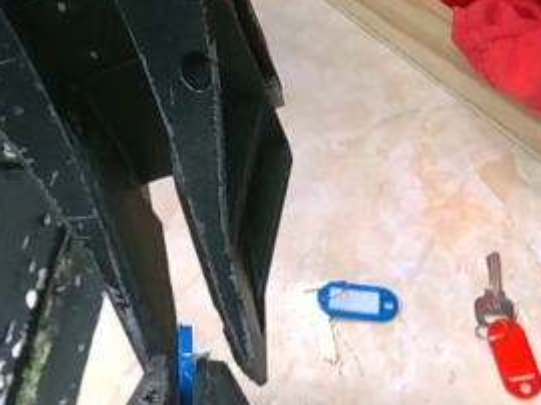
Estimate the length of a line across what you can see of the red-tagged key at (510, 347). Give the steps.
Physical size ≈ 4.8 cm
Endpoints: (500, 318), (529, 398)
Apparent size = sqrt((529 - 500)^2 + (398 - 318)^2) = 85 px
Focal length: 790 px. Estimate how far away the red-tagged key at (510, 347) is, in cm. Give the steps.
Depth = focal length * physical size / apparent size = 790 * 4.8 / 85 = 44.6 cm
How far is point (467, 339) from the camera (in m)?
0.46
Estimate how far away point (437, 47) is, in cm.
54.1
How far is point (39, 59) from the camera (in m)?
0.19
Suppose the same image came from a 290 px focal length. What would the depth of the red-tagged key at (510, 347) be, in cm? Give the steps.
Depth = focal length * physical size / apparent size = 290 * 4.8 / 85 = 16.4 cm
